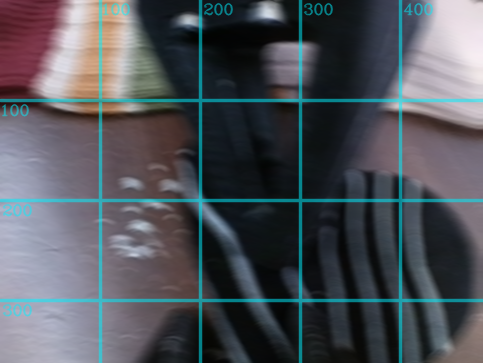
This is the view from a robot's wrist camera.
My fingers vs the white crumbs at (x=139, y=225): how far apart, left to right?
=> Maybe 0.033 m to the left.
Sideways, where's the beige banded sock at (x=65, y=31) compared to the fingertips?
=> From here, 0.071 m to the left.
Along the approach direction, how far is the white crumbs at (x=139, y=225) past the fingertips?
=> About 0.025 m.
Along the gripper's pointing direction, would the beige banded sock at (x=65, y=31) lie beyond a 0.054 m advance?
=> yes
